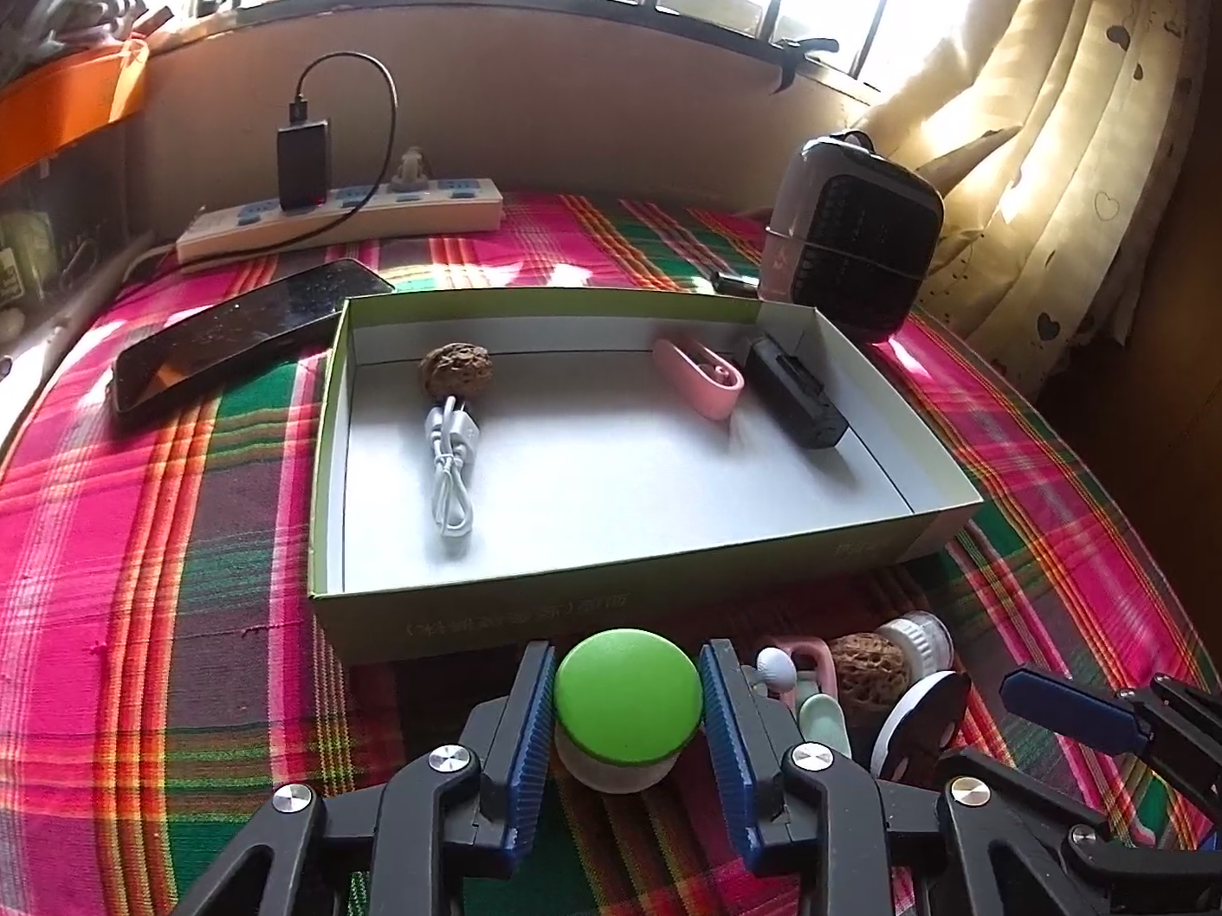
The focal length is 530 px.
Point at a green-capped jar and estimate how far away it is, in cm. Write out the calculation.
Position in the image: (628, 707)
Opposite edges: (556, 711), (702, 711)
Size in the image = 702 - 556 = 146 px
Real size ≈ 2.9 cm
Depth = focal length · real size / size in the image = 530 · 2.9 / 146 = 10.5 cm
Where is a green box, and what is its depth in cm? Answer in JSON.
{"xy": [472, 616], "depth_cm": 12.7}
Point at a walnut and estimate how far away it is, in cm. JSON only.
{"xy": [455, 370], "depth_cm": 18.7}
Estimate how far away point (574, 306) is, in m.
0.226
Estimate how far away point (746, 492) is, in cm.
20.9
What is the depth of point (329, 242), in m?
0.300
